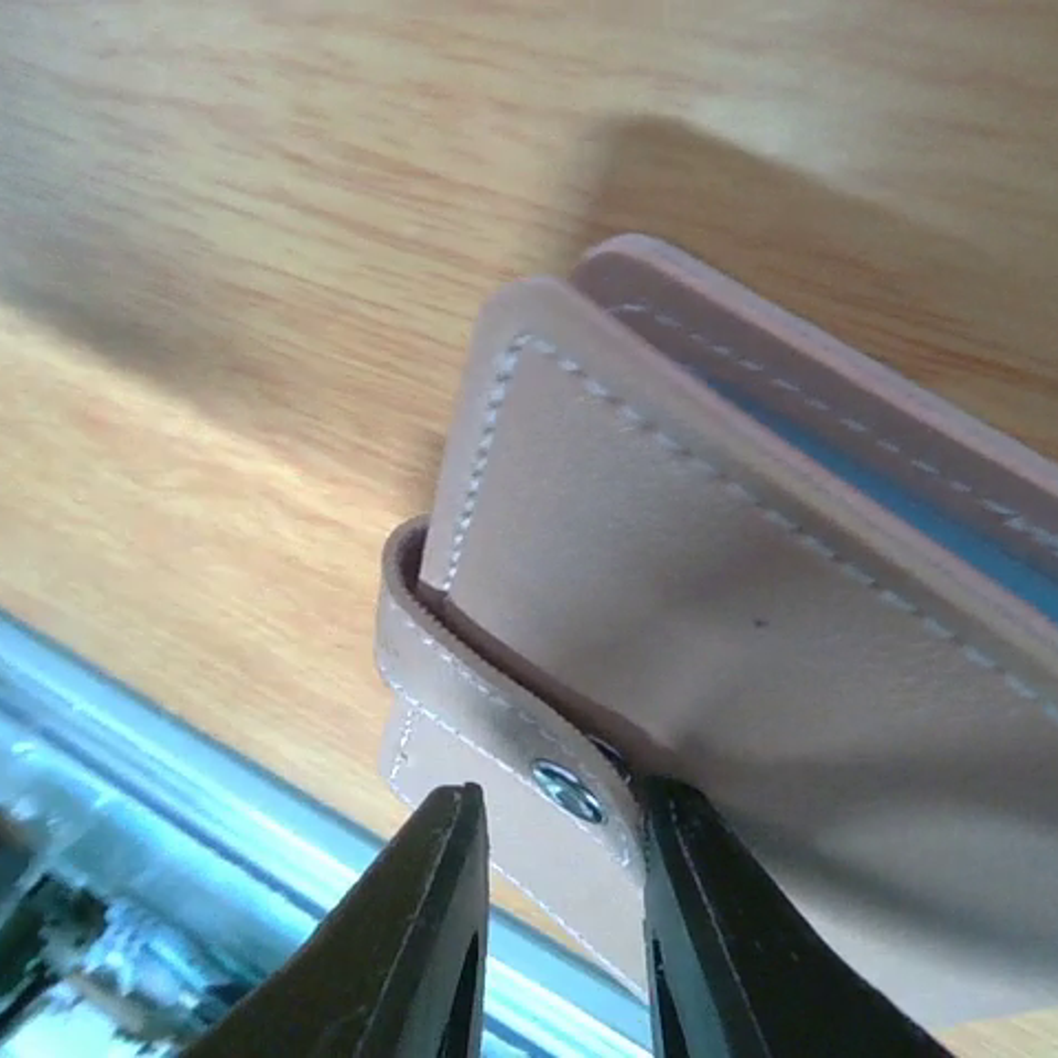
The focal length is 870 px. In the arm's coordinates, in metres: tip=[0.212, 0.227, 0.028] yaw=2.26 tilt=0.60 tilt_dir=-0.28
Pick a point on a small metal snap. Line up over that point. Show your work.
Small metal snap: at (558, 783)
Spot straight below the gripper: (573, 817)
Offset right in the image ≈ -0.002 m
Offset up in the image ≈ 0.005 m
Image right, in the arm's axes = (cos(yaw), sin(yaw)) = (cos(2.26), sin(2.26)) = (-0.636, 0.772)
Image up, in the arm's axes = (-sin(yaw), cos(yaw)) = (-0.772, -0.636)
Move = offset right × image right + offset up × image up = -0.002 × (-0.636, 0.772) + 0.005 × (-0.772, -0.636) = (-0.003, -0.005) m
Target = tip + move = (0.212, 0.227) + (-0.003, -0.005) = (0.209, 0.222) m
Length of the move = √((-0.003)² + (-0.005)²) = 0.006 m
Lined up before the move (within 0.02 m)? 0.006 < 0.02, so yes
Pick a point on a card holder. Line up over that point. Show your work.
Card holder: at (715, 556)
Spot straight below the gripper: (573, 817)
Offset right in the image ≈ 0.009 m
Offset up in the image ≈ 0.043 m
Image right, in the arm's axes = (cos(yaw), sin(yaw)) = (cos(2.26), sin(2.26)) = (-0.636, 0.772)
Image up, in the arm's axes = (-sin(yaw), cos(yaw)) = (-0.772, -0.636)
Move = offset right × image right + offset up × image up = 0.009 × (-0.636, 0.772) + 0.043 × (-0.772, -0.636) = (-0.039, -0.020) m
Target = tip + move = (0.212, 0.227) + (-0.039, -0.020) = (0.173, 0.207) m
Length of the move = √((-0.039)² + (-0.020)²) = 0.044 m
Lined up before the move (within 0.02 m)? 0.044 ≥ 0.02, so no
